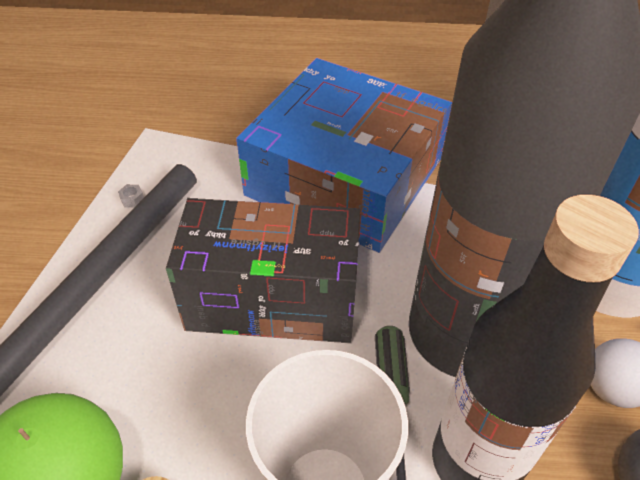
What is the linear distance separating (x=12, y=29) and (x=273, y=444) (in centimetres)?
63.4

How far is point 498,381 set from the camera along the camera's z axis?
0.293 meters

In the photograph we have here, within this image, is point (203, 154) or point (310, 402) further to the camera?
point (203, 154)

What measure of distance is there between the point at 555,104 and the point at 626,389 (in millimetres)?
231

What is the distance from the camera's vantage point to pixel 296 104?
21.45 inches

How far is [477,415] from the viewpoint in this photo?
0.322m

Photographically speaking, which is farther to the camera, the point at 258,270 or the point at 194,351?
the point at 194,351

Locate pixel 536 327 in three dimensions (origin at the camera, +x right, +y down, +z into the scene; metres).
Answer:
(0.094, 0.038, 0.271)

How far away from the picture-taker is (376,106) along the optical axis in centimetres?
54.3

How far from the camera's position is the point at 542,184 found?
301 millimetres

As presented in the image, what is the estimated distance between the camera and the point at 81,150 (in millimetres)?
610

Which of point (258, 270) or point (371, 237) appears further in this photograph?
point (371, 237)

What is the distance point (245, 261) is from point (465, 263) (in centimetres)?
14.5

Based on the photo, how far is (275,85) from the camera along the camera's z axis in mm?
680

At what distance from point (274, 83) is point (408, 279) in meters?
0.293

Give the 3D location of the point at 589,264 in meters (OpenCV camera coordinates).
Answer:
(0.100, 0.009, 0.234)

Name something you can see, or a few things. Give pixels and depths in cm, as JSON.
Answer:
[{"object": "nut", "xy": [129, 192], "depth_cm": 56.5}, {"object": "bottle", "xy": [534, 349], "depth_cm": 27.5}]

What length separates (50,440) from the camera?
1.123ft
